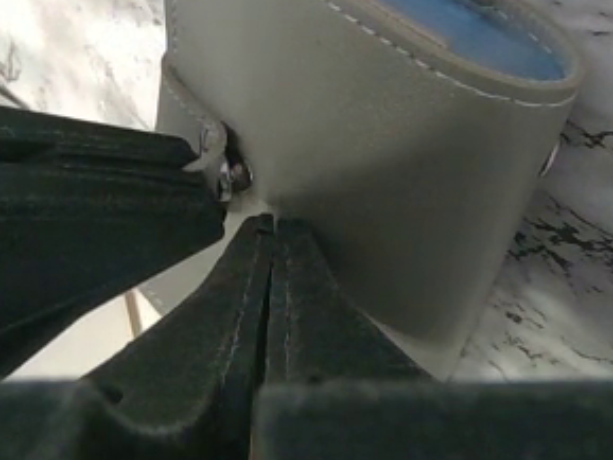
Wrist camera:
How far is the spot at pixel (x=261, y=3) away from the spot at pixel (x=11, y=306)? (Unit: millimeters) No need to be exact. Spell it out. sixty-three millimetres
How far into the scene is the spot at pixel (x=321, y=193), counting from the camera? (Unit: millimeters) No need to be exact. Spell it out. one hundred thirty-seven millimetres
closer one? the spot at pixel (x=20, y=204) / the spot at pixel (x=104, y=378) the spot at pixel (x=104, y=378)
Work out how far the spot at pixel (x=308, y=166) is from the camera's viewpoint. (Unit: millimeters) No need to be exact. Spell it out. one hundred thirty-six millimetres
